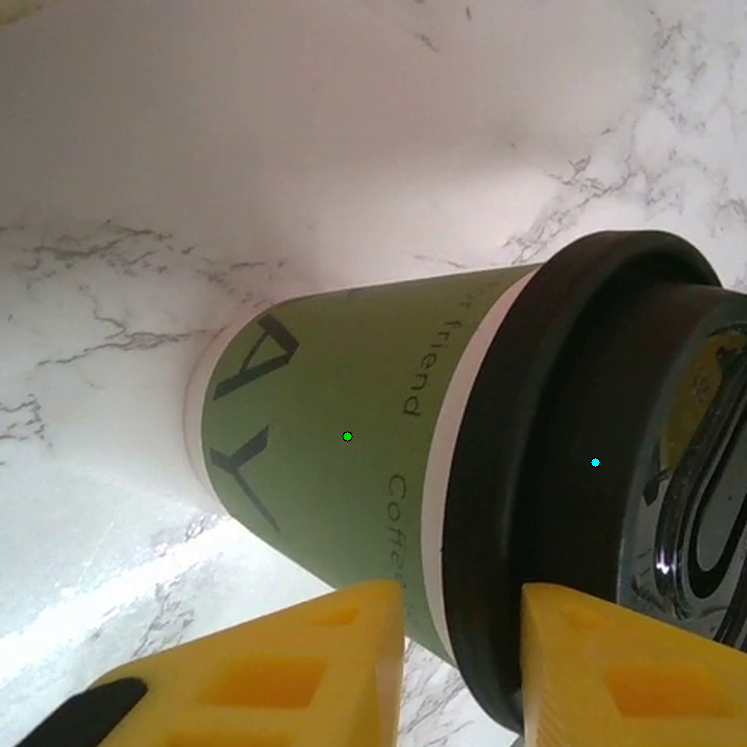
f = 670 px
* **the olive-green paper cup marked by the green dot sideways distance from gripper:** 1.9 centimetres to the left
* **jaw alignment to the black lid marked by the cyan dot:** 1.7 centimetres to the right; 2.4 centimetres up
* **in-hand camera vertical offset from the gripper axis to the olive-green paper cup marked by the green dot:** 1.4 centimetres up
